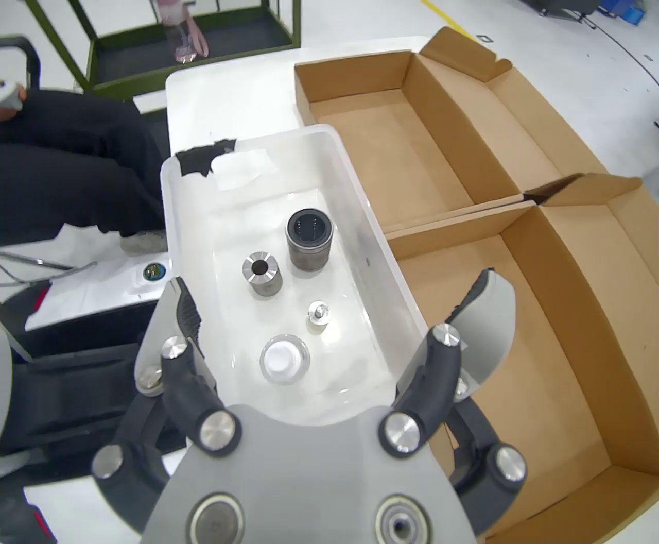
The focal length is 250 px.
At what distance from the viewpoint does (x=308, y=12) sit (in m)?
1.722

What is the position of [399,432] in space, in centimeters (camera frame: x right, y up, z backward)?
(1.8, -4.0, -5.5)

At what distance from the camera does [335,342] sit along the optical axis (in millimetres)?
285

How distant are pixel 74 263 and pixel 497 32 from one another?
10.011 ft

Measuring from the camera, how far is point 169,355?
79 mm

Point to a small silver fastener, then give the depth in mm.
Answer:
(319, 313), 254 mm

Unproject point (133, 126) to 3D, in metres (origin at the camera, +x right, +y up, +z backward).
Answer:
(-0.452, 0.320, -0.566)

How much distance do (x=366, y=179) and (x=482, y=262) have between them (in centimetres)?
20.2

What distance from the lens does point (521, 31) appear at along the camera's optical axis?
1799 millimetres

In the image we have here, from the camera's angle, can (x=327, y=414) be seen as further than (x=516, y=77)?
No

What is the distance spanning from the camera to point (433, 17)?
5.821 feet

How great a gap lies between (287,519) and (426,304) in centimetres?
29.1

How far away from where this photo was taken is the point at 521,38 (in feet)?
5.726

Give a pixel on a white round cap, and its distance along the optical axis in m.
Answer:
(284, 360), 0.162 m

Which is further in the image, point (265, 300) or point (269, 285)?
point (265, 300)

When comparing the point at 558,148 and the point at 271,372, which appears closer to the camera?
the point at 271,372

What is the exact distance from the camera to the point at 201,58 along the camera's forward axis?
78.8cm

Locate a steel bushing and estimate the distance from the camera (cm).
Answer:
(262, 273), 27.5 cm

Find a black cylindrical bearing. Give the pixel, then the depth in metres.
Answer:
(309, 243), 0.256 metres

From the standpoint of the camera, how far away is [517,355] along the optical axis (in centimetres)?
28.0

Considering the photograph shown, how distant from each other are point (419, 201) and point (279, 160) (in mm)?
207
